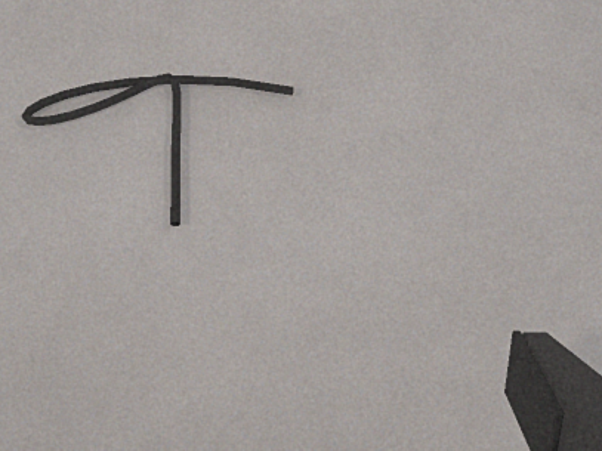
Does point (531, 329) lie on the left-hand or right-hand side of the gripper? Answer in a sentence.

Aligning the TCP with point (531, 329) requires a shift to the right.

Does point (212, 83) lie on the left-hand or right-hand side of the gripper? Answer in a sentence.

Aligning the TCP with point (212, 83) requires a shift to the left.

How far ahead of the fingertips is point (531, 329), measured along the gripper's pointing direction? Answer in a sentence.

The remaining forward travel before the fingers are even with point (531, 329) is 5.0 in.

